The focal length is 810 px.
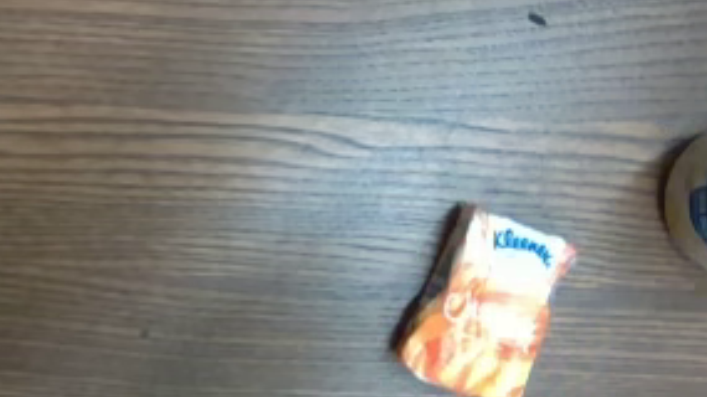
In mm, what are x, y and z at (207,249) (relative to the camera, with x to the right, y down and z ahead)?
(-64, 22, 347)

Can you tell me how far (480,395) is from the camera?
1.095ft

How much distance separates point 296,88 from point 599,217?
14.6 cm

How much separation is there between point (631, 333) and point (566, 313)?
0.101 feet

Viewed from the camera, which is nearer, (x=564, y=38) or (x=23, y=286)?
(x=23, y=286)

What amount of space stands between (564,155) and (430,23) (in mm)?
83

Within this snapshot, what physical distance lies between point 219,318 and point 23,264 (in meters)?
0.088

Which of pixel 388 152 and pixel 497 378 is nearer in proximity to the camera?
pixel 497 378

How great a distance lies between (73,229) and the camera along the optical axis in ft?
1.120

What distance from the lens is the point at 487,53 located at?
36.1 centimetres

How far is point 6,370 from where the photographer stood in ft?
1.109

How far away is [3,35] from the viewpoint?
33.8 centimetres

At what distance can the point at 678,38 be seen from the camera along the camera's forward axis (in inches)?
14.59

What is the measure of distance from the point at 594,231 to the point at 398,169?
3.63 inches

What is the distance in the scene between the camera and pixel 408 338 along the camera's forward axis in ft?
1.095

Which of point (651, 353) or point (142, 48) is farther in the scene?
point (651, 353)

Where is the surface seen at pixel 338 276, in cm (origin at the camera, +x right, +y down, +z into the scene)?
(-0.7, 3.4, 35.4)

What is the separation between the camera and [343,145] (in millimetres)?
354

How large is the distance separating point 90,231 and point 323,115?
113mm

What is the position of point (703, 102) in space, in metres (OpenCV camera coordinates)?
(0.156, -0.043, 0.372)

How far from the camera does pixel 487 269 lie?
0.327m
